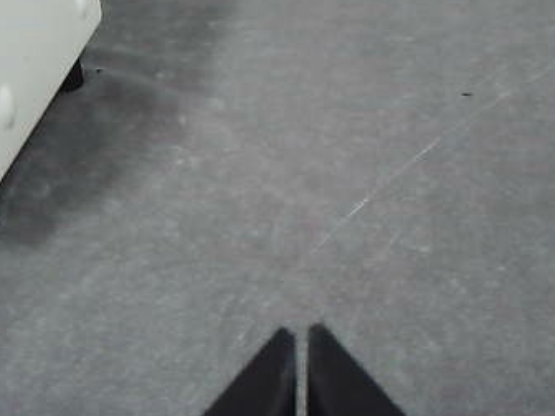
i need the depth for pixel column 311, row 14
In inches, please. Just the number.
21
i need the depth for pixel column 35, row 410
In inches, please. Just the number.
10
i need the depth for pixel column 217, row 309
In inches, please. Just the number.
12
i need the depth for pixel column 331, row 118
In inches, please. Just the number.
17
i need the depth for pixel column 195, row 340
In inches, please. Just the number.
11
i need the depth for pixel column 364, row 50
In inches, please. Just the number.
19
